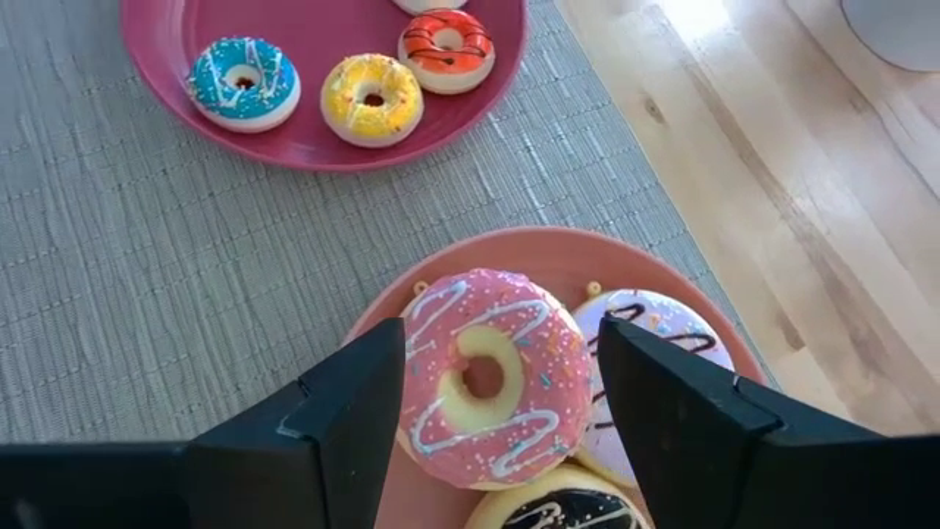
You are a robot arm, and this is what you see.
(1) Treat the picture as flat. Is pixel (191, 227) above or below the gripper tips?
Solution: In the picture, pixel (191, 227) is above the gripper tips.
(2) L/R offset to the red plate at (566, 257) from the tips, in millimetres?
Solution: Around 35 millimetres right.
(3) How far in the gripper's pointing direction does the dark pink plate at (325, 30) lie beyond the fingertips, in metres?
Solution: About 0.191 metres, forward only.
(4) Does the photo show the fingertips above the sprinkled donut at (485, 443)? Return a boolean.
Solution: True.
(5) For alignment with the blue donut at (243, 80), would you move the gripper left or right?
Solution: I'd say left.
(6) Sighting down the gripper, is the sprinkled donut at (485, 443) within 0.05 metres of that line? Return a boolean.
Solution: False
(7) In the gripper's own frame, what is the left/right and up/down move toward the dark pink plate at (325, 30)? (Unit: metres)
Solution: You'd move 0.088 metres left and 0.084 metres up.
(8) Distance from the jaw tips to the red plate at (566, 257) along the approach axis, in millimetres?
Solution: Around 111 millimetres to go.
